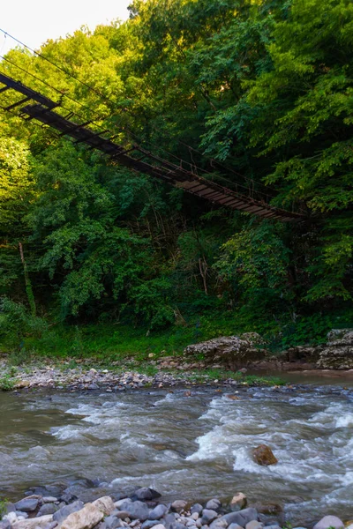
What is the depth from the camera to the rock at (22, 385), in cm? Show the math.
Opposite edges: (14, 387), (30, 383)
True size parallel to the image plane ≈ 39.1 cm
Size in pixels = √((30 - 14)² + (387 - 383)²) = 16 px
Focal length ≈ 380 px
Distance = focal length · true size / size in pixels = 380 · 39.1 / 16 = 928.6 cm
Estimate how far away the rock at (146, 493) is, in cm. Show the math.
Opposite edges: (132, 495), (160, 493)
True size parallel to the image plane ≈ 25.2 cm
Size in pixels = √((160 - 132)² + (495 - 493)²) = 28 px
Distance = focal length · true size / size in pixels = 380 · 25.2 / 28 = 342.0 cm
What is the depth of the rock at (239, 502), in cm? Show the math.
Opposite edges: (238, 492), (238, 510)
True size parallel to the image plane ≈ 15.7 cm
Size in pixels = 510 - 492 = 18 px
Distance = focal length · true size / size in pixels = 380 · 15.7 / 18 = 331.4 cm
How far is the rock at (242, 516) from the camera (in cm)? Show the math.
Opposite edges: (226, 523), (258, 514)
True size parallel to the image plane ≈ 25.8 cm
Size in pixels = √((258 - 226)² + (523 - 514)²) = 33 px
Distance = focal length · true size / size in pixels = 380 · 25.8 / 33 = 297.1 cm
